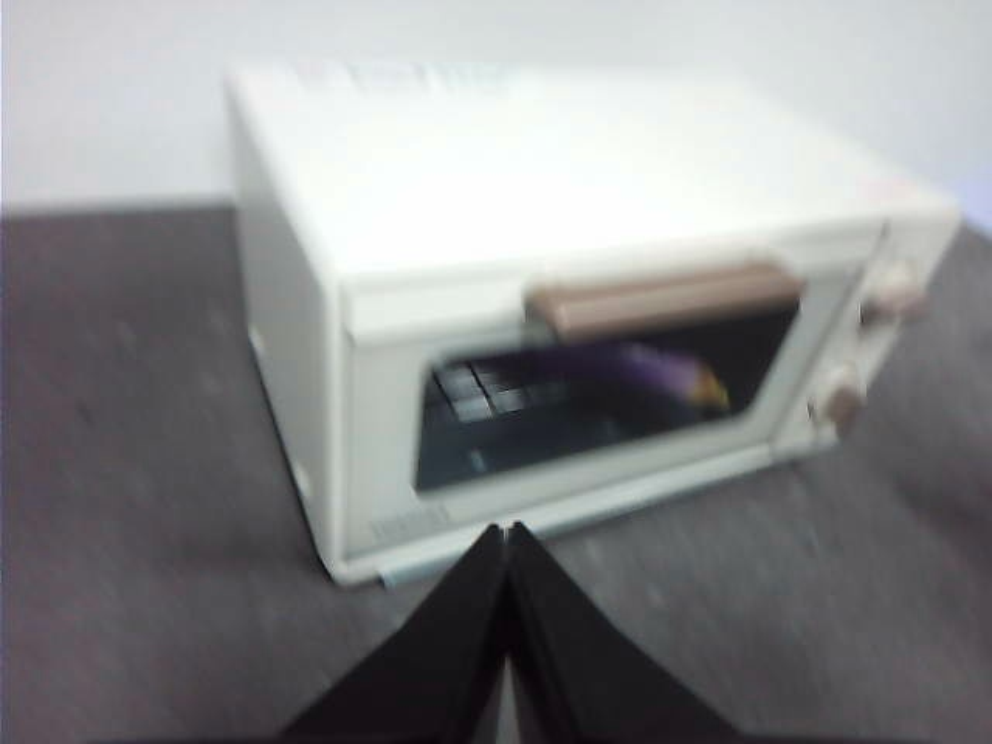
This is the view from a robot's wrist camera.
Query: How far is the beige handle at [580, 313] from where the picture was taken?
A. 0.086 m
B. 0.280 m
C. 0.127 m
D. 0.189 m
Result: B.
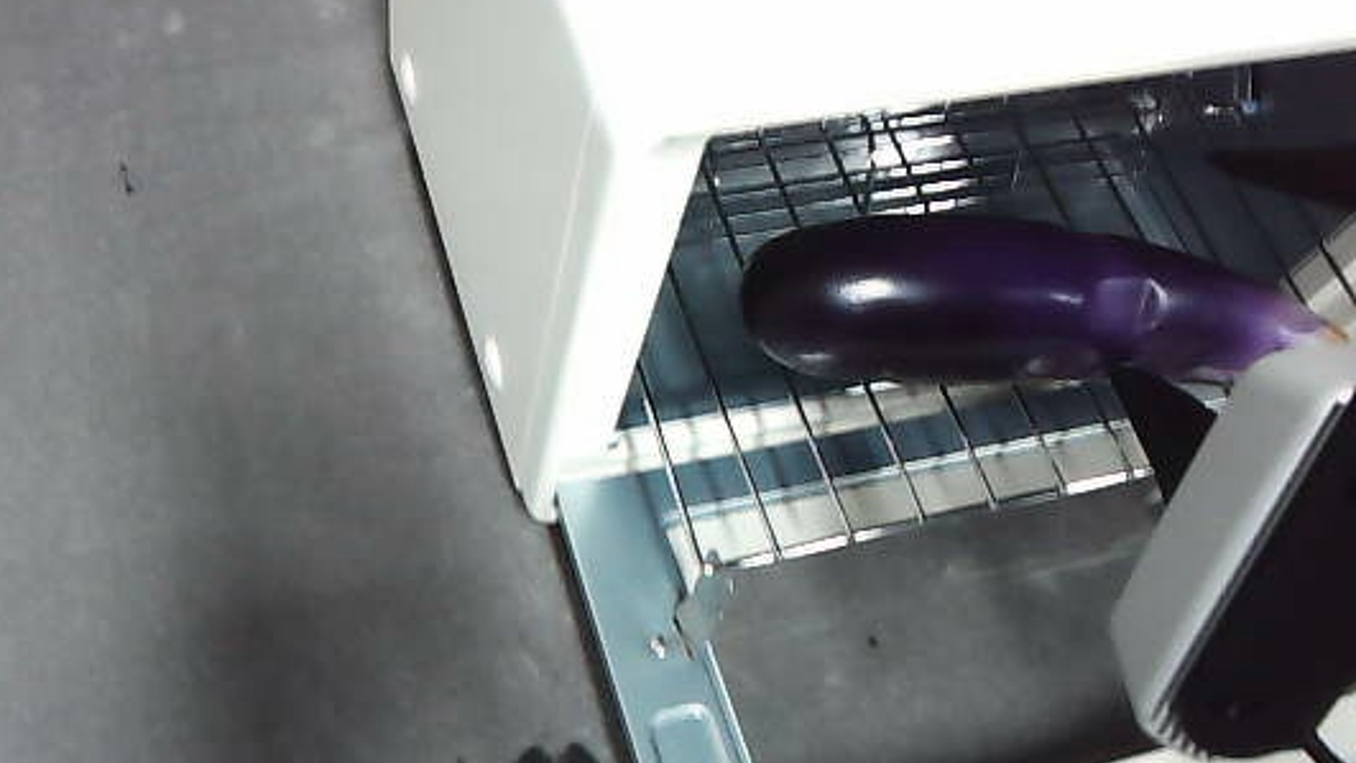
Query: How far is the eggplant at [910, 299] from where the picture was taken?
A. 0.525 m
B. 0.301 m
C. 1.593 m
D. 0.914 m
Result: B.
